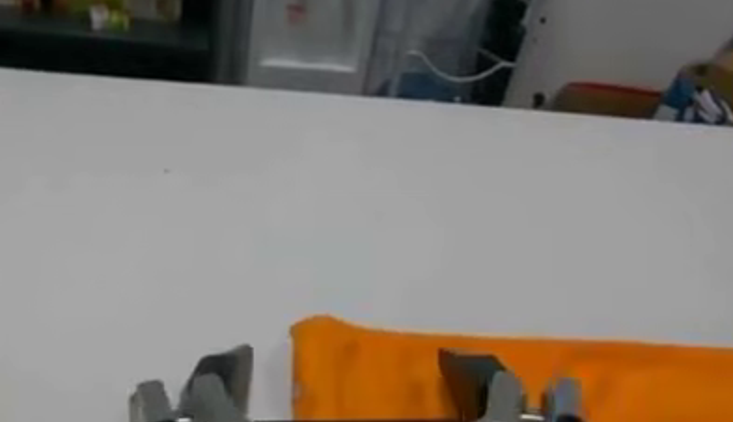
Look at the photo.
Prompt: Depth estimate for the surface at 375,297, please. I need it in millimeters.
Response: 271 mm

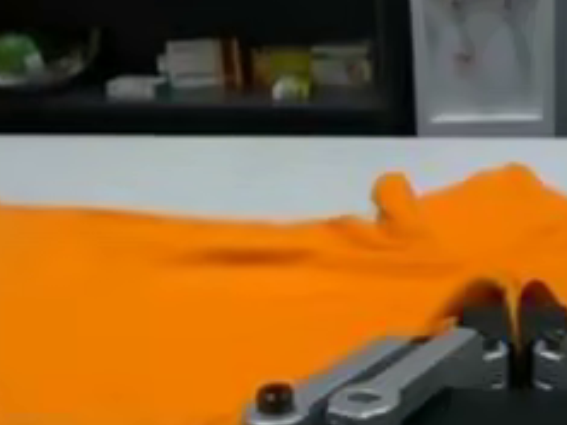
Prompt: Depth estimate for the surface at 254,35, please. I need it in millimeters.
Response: 2059 mm

